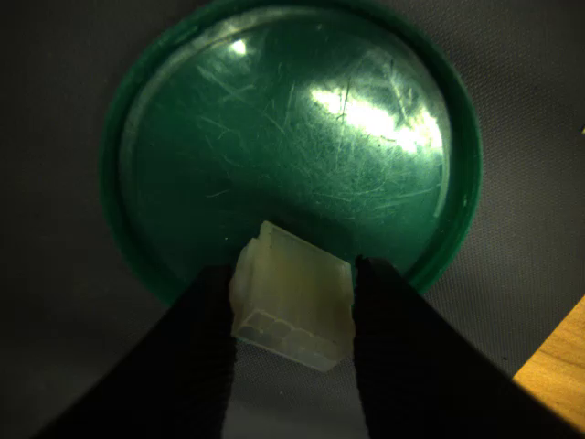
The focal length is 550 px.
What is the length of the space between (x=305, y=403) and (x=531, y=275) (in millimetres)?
92

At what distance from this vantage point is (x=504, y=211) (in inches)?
6.71

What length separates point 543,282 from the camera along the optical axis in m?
0.181

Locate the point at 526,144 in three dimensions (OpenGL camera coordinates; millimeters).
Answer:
(67, 22, -162)

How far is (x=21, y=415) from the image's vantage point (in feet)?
0.664

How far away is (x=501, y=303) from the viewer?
185mm

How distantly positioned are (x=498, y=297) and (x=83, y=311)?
0.137 metres

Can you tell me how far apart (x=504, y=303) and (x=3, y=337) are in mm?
168

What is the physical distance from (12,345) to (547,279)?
18.0 centimetres

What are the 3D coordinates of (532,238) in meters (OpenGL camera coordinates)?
(0.074, -0.006, -0.174)

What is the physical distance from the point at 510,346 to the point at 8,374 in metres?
0.174

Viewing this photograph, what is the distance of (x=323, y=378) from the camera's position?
0.203 m

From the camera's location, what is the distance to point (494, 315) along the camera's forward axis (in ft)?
0.612

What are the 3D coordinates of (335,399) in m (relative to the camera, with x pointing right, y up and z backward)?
(0.016, -0.067, -0.207)

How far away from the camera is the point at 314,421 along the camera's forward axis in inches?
8.31

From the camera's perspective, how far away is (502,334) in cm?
19.0

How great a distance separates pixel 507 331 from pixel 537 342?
0.043 ft

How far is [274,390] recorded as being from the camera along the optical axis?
0.671 ft
